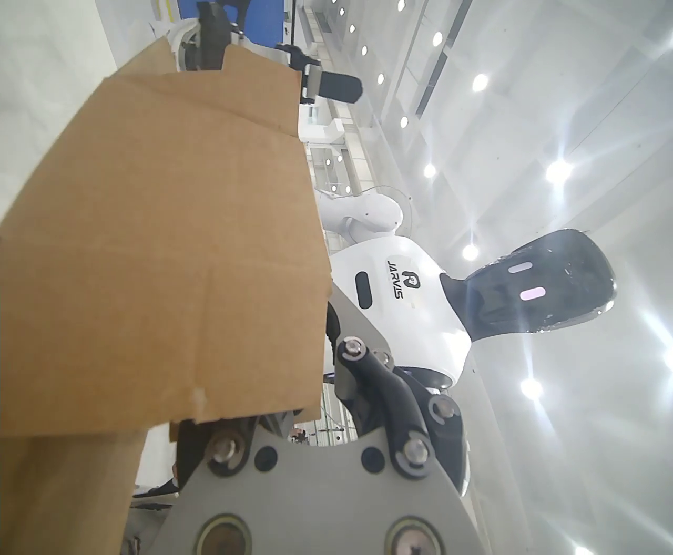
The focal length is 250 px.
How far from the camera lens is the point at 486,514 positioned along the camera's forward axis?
378.8cm

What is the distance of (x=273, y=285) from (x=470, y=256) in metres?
5.172

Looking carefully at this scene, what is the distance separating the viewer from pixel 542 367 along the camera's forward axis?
10.807ft

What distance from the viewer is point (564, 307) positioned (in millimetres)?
385

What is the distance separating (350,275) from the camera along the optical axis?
448mm

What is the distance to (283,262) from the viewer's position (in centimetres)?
6.7

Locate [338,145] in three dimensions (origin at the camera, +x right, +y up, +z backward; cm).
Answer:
(44.3, 363.8, -659.8)

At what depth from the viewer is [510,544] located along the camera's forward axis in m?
3.361

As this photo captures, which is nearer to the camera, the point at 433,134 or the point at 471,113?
the point at 471,113

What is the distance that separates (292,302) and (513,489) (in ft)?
17.823

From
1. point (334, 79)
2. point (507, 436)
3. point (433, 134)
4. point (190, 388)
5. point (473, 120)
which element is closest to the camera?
point (190, 388)

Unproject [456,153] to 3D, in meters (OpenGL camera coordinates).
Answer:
(2.545, 2.445, -4.637)

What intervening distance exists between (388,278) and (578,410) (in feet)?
14.055

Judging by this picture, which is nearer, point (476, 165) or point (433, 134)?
point (476, 165)

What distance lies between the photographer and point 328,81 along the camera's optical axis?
217 millimetres

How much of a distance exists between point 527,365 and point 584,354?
2.397ft

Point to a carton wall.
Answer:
(157, 251)

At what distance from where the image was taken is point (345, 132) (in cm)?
642.6
